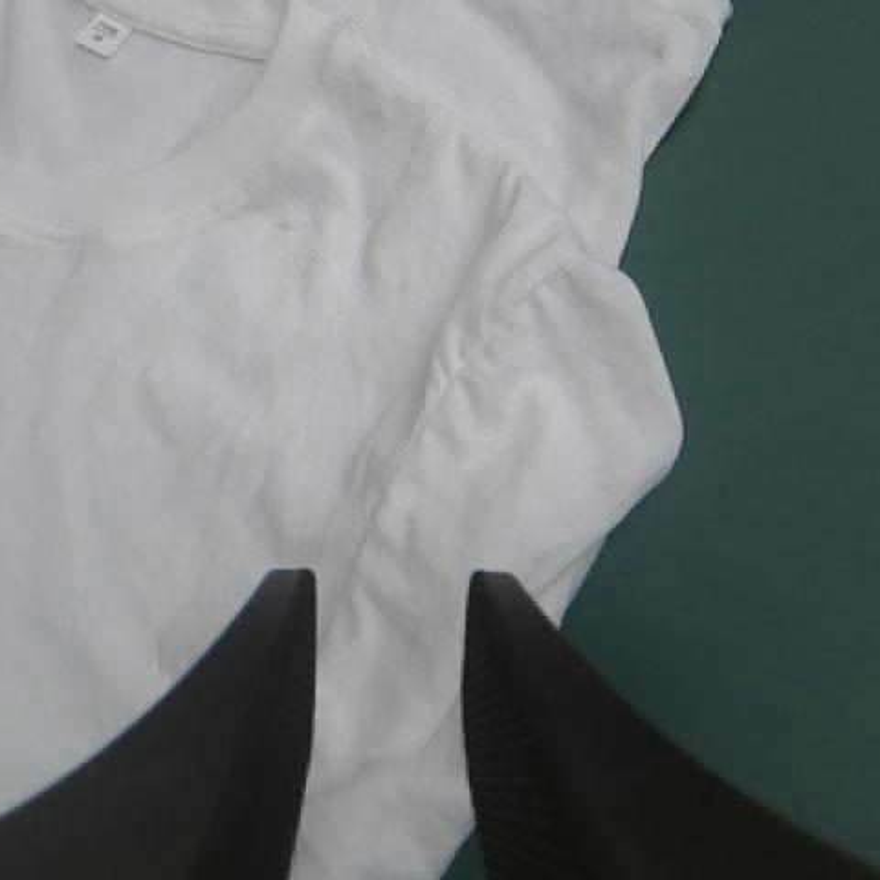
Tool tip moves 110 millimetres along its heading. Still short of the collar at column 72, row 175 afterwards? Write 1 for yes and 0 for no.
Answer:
1
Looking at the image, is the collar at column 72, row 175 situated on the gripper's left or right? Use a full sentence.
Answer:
Relative to the end effector, the collar at column 72, row 175 falls on the left.
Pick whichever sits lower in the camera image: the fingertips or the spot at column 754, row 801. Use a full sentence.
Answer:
The spot at column 754, row 801 is lower in the camera image.
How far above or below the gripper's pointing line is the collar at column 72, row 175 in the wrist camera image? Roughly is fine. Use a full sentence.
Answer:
In the wrist view, the vertical jog that puts the tool tip in line with the collar at column 72, row 175 is 34 millimetres up.
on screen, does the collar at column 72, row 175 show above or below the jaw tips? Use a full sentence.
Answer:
The collar at column 72, row 175 appears above the jaw tips in the image.
